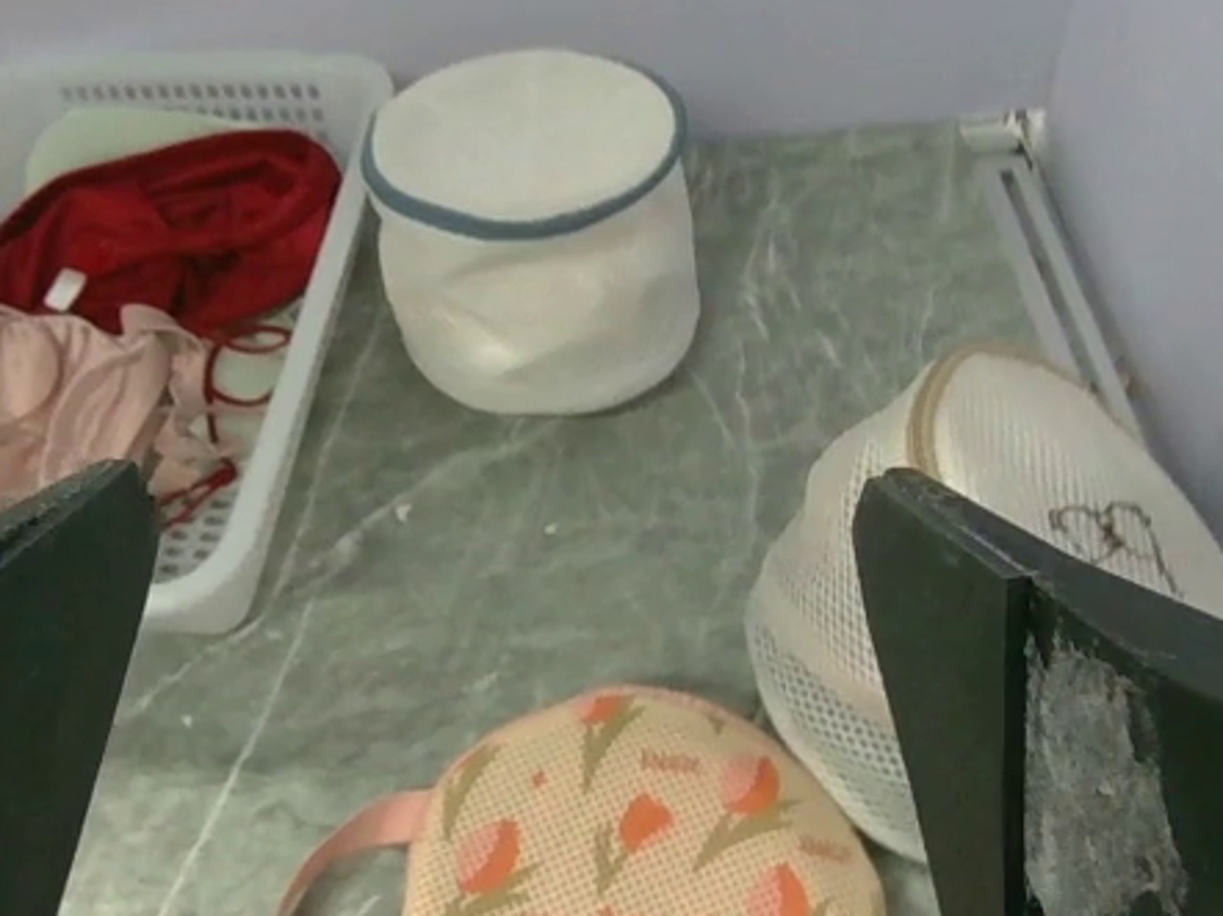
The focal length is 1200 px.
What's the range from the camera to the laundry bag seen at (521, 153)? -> Roughly 59.8 cm
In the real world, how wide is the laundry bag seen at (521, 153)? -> Roughly 15.4 cm
